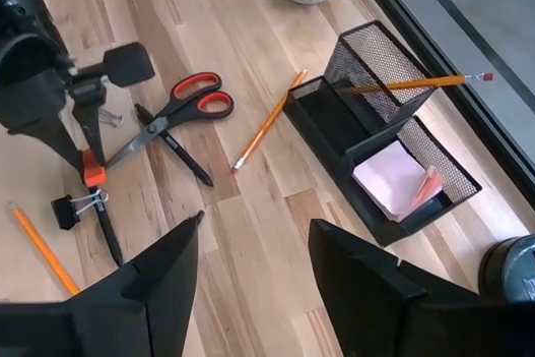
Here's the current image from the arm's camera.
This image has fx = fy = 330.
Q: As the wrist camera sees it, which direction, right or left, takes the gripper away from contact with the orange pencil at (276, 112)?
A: left
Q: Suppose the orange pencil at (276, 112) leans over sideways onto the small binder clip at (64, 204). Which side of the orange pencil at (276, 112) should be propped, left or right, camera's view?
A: left
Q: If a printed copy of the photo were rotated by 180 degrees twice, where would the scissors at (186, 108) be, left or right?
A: left
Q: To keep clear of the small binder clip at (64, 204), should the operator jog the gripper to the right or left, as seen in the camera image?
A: right
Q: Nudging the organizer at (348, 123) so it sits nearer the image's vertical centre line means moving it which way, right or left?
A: left
